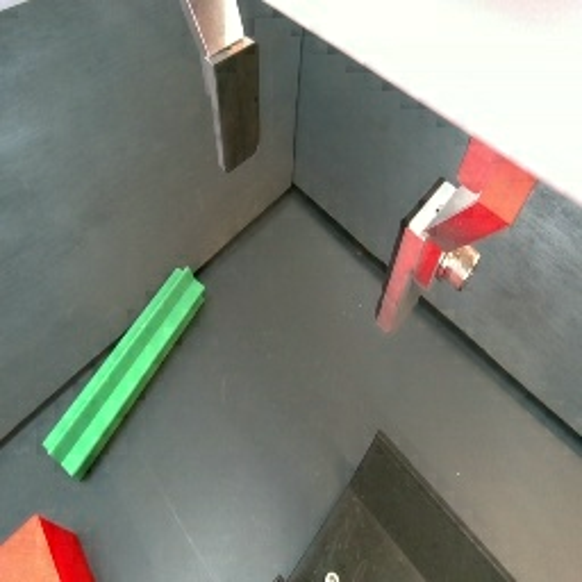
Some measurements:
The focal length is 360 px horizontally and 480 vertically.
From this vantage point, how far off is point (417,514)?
9.3 in
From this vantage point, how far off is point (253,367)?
12.3 in
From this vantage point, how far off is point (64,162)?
11.4 in
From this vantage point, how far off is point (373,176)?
14.2 in
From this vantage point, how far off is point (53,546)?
8.3 in
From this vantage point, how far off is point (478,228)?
3.8 in
